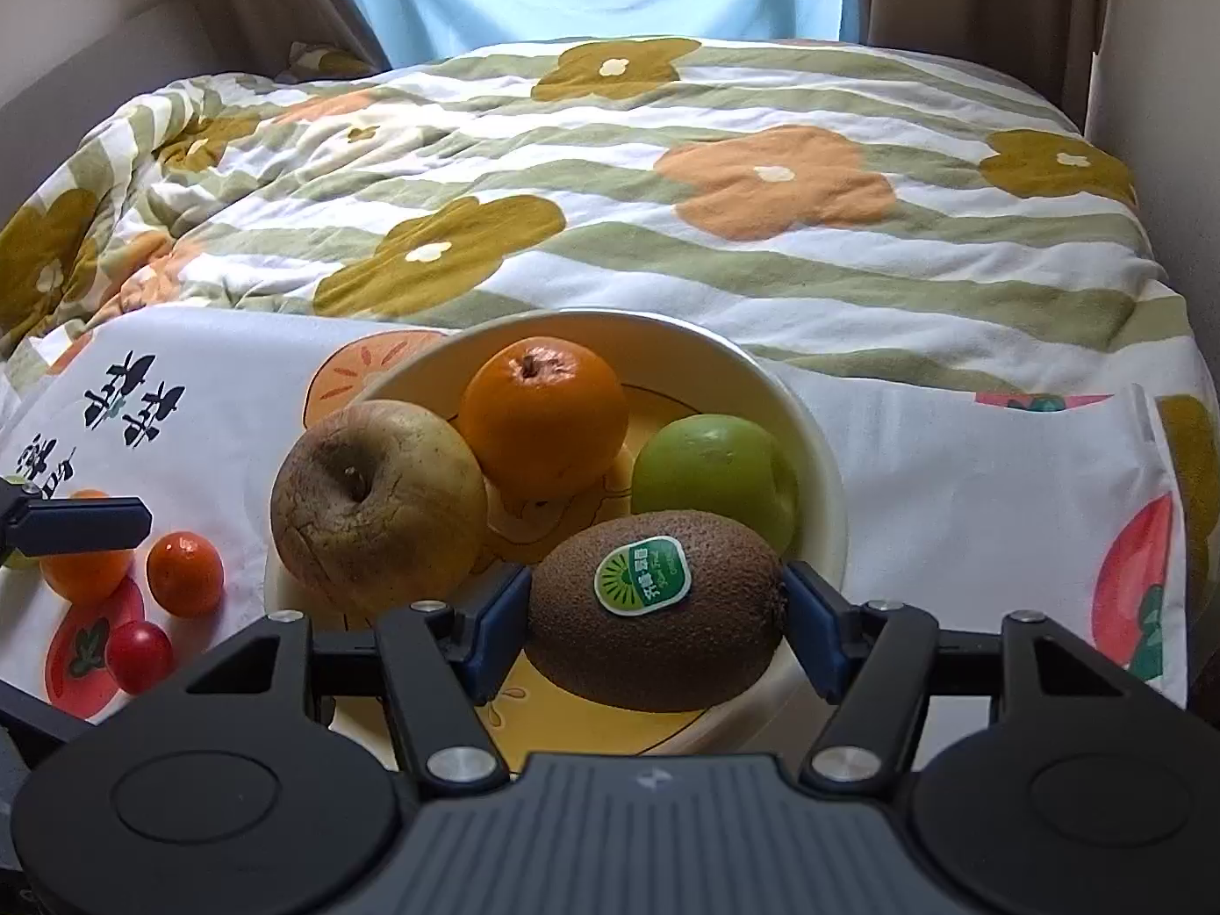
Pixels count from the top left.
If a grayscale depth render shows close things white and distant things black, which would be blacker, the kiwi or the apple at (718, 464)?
the apple
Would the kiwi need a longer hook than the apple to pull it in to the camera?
no
